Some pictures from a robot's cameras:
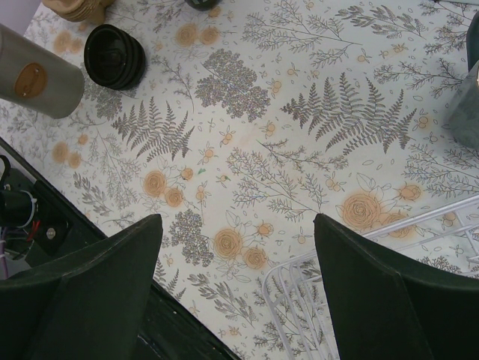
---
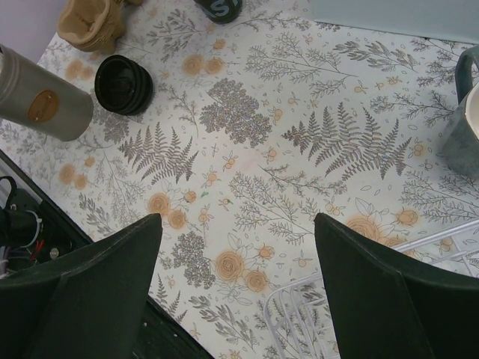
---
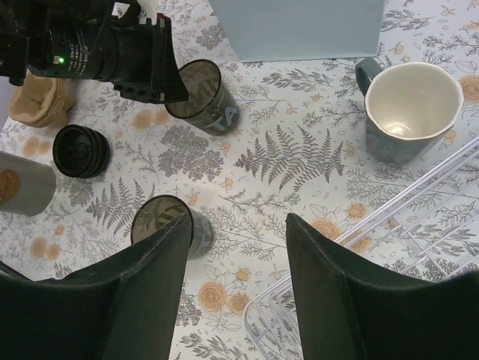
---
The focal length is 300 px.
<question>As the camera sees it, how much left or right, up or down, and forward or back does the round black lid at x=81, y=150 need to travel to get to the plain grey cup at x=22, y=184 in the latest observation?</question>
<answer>left 9.7 cm, down 5.9 cm, back 0.9 cm</answer>
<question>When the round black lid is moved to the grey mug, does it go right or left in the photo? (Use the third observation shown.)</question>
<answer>right</answer>
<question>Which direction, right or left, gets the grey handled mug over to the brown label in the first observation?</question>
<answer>left</answer>
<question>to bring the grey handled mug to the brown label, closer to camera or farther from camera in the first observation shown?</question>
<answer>farther</answer>
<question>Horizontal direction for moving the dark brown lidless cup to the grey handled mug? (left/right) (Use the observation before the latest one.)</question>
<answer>right</answer>
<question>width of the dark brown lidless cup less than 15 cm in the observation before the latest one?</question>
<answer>yes</answer>
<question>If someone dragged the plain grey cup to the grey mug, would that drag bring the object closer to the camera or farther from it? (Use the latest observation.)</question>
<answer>closer</answer>
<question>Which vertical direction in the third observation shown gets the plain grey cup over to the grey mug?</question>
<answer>up</answer>
